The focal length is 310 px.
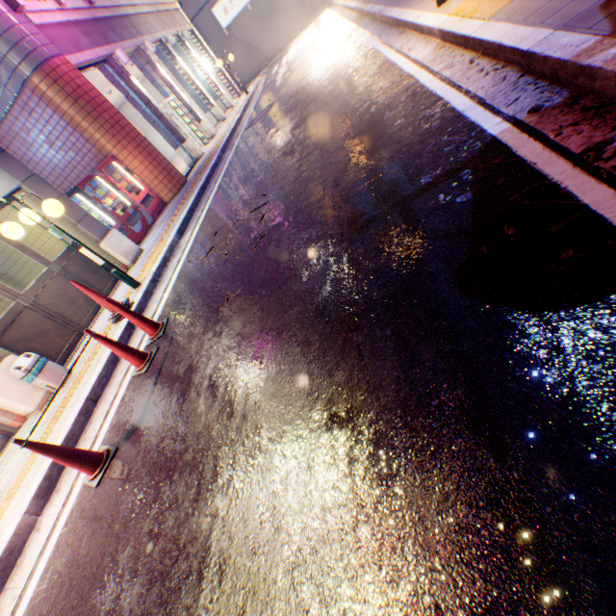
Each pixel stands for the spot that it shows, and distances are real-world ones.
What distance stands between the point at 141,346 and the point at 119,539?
111 inches

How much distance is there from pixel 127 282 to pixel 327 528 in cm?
615

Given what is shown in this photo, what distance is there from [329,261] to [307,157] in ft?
10.5

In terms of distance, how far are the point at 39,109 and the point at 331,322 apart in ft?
39.0

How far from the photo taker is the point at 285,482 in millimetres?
1896

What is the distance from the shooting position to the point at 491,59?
342cm

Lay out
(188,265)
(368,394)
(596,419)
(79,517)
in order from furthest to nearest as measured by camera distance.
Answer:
1. (188,265)
2. (79,517)
3. (368,394)
4. (596,419)

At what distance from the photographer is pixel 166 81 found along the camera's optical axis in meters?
13.8

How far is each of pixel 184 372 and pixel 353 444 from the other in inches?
94.2

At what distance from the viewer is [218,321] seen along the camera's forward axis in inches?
147

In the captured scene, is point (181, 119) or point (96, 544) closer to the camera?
point (96, 544)

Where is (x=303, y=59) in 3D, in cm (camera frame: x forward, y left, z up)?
(1425, 20, 1151)

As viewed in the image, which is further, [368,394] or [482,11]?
[482,11]

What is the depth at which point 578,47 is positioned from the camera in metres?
2.33

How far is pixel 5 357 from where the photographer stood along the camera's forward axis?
512cm

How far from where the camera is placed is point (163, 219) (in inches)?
381

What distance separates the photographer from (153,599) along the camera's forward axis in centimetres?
197

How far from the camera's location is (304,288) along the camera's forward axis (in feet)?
9.94

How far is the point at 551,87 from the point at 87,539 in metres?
5.58

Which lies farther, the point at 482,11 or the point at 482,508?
the point at 482,11

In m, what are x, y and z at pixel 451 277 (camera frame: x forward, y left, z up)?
(2.05, -0.96, 0.20)

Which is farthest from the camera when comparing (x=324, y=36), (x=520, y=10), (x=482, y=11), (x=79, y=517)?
(x=324, y=36)

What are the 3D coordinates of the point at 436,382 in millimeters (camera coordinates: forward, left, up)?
(1699, -709, -412)
